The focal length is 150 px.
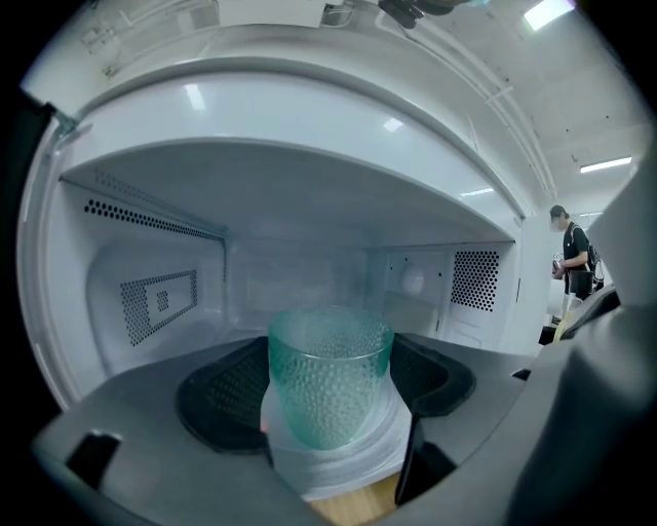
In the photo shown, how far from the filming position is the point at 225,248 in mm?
238

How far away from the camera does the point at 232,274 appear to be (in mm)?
252

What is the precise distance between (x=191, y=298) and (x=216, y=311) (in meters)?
0.059

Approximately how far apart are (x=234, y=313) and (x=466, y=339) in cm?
34.6

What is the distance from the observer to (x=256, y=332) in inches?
9.80

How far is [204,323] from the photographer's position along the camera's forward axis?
0.628ft

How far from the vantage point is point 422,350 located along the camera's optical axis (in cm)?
5.8

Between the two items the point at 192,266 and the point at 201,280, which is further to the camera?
the point at 201,280

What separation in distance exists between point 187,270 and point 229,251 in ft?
0.296

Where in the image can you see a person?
[572, 258]

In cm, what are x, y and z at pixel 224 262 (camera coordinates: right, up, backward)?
(-18.3, -0.1, -23.9)

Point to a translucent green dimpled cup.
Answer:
(329, 383)

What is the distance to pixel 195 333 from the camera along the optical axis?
0.536 feet

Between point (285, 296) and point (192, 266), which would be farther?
point (285, 296)

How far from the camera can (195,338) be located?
158 mm

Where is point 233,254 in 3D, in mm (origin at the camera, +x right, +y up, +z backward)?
(-172, 14, -252)

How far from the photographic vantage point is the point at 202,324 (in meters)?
0.187

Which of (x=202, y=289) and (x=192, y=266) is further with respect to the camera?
(x=202, y=289)

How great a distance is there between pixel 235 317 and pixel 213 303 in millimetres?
52
